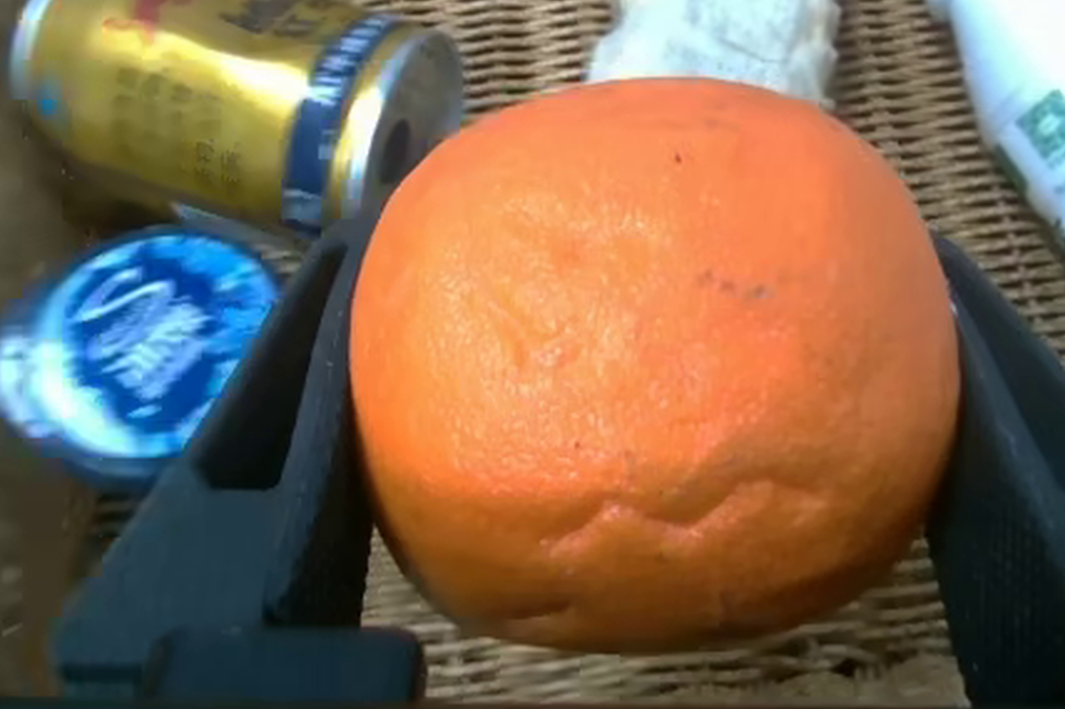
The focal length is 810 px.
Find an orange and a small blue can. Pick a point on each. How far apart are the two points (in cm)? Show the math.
Orange: pixel (655, 329), depth ≈ 7.1 cm
Small blue can: pixel (123, 342), depth ≈ 13.1 cm
Offset in the image plane ≈ 8.1 cm
Depth offset = 13.1 − 7.1 = 6.0 cm
Distance = √(offset in the image plane² + depth offset²) = √(8.1² + 6.0²) = 10.1 cm
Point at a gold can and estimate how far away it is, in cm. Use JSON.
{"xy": [227, 90], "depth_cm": 17.9}
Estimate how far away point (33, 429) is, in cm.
12.5
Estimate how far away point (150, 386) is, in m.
0.13
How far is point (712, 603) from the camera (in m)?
0.07
